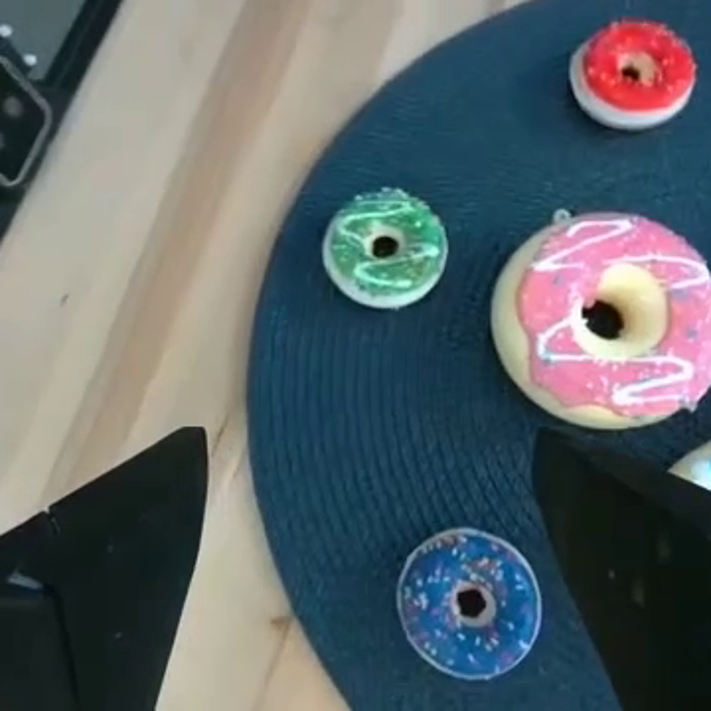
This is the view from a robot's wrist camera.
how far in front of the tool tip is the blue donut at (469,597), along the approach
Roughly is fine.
Roughly 90 mm.
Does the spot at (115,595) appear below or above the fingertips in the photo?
The spot at (115,595) appears below the fingertips in the photo.
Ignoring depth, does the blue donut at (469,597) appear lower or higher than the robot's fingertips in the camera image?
The blue donut at (469,597) is lower in the camera image.
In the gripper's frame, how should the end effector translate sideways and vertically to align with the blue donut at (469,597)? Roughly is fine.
Shift 42 mm right and 108 mm down.
